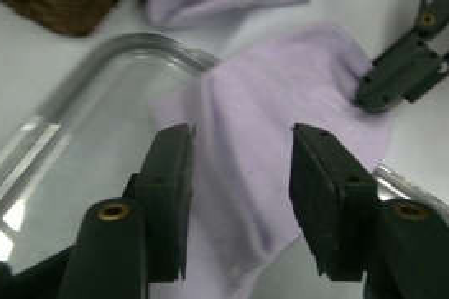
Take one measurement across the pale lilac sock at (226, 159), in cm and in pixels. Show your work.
Physical size ≈ 7.9 cm
Opposite edges: (160, 99), (295, 221)
Size in pixels = √((295 − 160)² + (221 − 99)²) = 182 px
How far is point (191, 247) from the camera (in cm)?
14.0
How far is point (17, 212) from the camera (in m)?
0.128
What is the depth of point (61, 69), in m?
0.154
